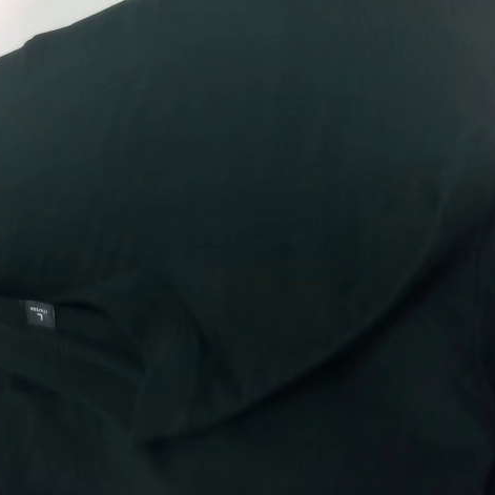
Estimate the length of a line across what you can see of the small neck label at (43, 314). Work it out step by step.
Actual span ~ 1.5 cm
Opposite edges: (26, 314), (54, 314)
Apparent span = 54 - 26 = 28 px
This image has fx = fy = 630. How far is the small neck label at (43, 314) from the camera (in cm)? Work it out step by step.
Depth = focal length * actual span / apparent span = 630 * 1.5 / 28 = 33.8 cm
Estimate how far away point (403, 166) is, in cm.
30.3
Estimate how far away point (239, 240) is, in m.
0.331
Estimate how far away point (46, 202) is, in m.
0.448
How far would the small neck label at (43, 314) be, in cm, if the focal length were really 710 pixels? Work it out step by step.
Depth = focal length * actual span / apparent span = 710 * 1.5 / 28 = 38.0 cm
